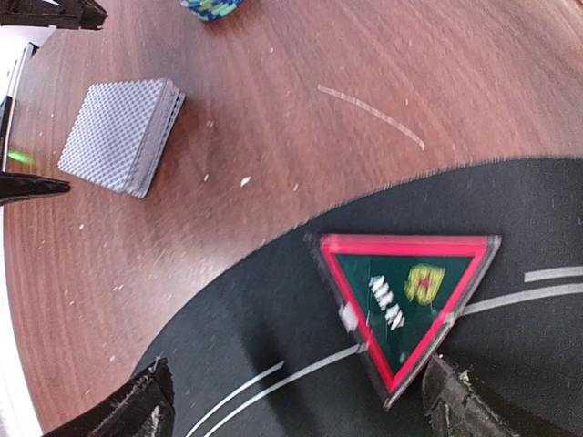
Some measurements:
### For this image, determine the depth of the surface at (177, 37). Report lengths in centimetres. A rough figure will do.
17 centimetres.

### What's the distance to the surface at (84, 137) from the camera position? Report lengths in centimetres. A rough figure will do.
16 centimetres.

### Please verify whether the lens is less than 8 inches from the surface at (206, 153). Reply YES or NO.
YES.

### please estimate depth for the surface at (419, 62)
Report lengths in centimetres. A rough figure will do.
12 centimetres.

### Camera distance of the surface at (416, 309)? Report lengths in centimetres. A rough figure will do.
10 centimetres.

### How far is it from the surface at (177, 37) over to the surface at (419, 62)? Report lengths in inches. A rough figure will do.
6 inches.

